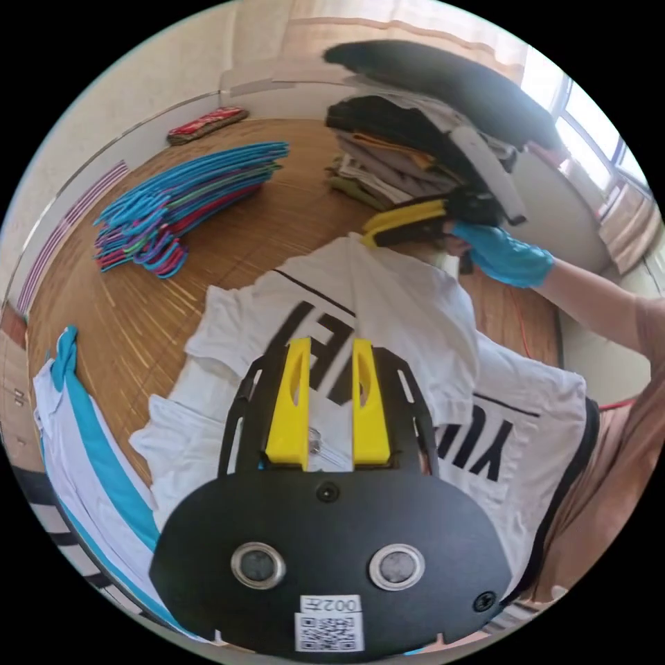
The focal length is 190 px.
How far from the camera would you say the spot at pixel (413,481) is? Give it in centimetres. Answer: 4.7 cm
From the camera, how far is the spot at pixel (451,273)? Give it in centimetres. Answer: 30.1 cm
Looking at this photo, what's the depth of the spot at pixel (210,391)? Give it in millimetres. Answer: 181 mm
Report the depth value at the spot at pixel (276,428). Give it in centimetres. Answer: 6.8 cm
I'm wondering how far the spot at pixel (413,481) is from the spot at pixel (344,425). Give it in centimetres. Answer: 14.5 cm
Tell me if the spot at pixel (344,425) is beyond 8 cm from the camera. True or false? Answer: true
